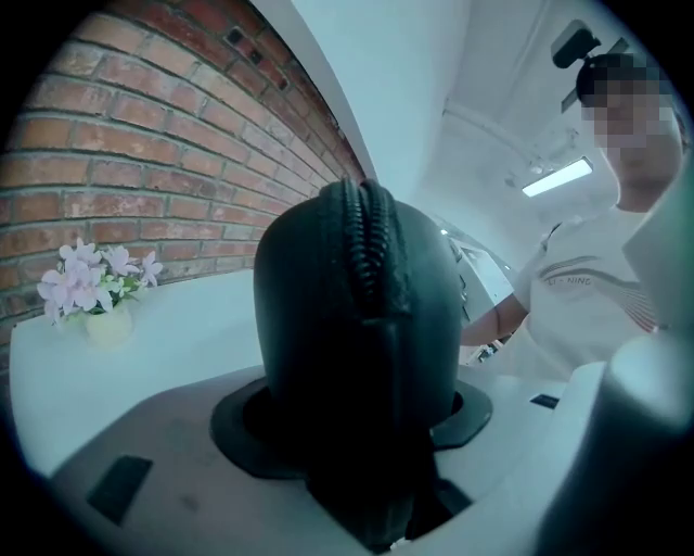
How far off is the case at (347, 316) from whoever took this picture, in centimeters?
6.6
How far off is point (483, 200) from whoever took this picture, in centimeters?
242.1
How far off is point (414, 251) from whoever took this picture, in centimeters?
7.4
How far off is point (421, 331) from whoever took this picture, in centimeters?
6.6
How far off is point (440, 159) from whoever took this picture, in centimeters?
229.6
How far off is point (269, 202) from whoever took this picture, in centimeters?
52.7
